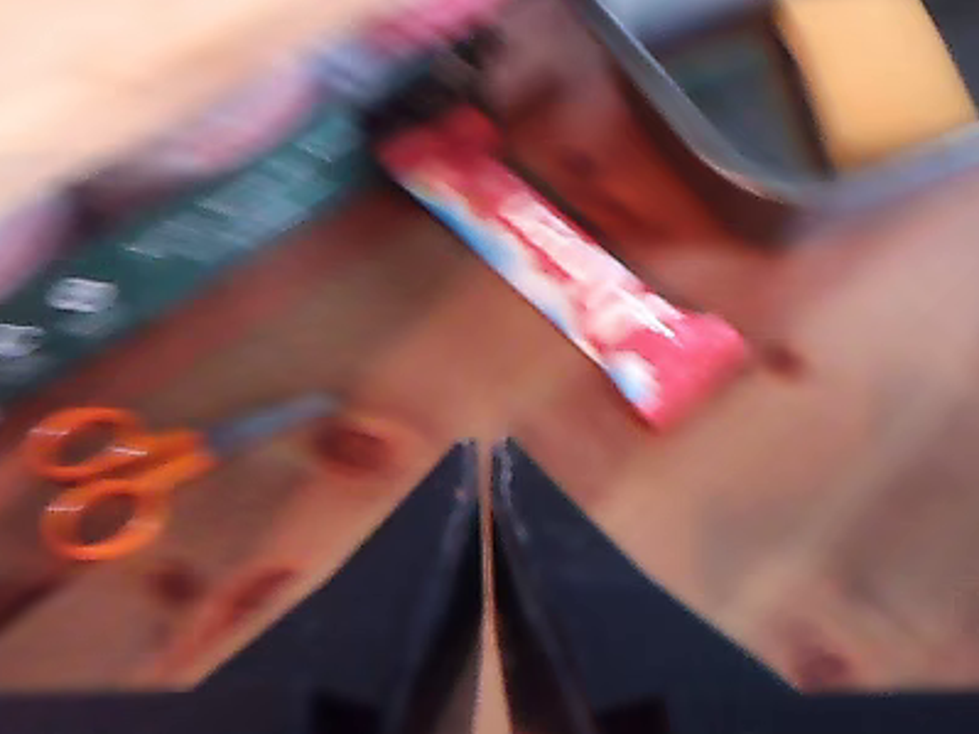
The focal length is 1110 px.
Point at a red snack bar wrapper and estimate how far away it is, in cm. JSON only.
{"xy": [666, 357], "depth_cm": 36.9}
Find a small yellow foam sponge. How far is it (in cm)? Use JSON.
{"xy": [884, 87], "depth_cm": 43.8}
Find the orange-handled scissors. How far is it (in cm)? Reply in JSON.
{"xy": [138, 467], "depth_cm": 35.8}
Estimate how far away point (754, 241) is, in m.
0.412
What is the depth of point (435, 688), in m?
0.096
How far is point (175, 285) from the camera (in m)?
0.395
